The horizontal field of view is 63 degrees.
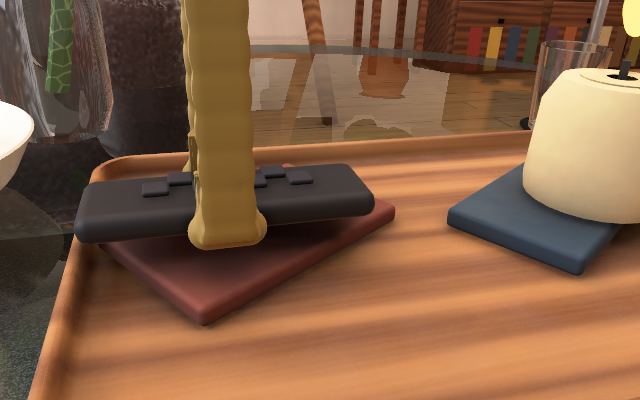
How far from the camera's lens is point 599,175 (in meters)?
0.36

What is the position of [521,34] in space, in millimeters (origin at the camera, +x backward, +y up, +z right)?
(-3077, 979, 1192)

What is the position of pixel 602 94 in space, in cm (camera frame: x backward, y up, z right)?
(-34.7, 7.0, 18.8)

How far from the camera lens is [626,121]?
1.115 feet

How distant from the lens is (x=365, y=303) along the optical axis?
307 mm

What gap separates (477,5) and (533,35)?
0.44 meters

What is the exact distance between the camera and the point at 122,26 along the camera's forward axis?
2.342 ft

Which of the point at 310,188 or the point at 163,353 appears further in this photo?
the point at 310,188

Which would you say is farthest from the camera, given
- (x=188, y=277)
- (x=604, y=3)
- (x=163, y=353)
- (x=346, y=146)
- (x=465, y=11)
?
(x=465, y=11)

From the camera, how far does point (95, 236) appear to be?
288mm

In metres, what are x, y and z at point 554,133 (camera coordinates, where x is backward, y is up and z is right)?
(-0.373, 0.048, 0.168)

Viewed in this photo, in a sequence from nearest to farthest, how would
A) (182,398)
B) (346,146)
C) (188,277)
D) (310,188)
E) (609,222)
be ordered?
(182,398), (188,277), (310,188), (609,222), (346,146)

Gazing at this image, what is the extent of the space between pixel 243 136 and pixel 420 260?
15.7 cm

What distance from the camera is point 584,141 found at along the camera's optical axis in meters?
0.35

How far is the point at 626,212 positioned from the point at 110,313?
0.34m

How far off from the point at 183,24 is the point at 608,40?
361.3cm

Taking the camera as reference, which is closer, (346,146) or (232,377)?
(232,377)

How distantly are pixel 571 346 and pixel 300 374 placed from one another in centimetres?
14.7

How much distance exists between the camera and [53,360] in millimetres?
234

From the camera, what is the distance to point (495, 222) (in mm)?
370

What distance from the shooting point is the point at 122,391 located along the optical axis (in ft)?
0.79

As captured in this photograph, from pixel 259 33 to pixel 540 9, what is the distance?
174.1 cm

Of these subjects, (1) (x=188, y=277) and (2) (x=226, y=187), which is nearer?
(2) (x=226, y=187)
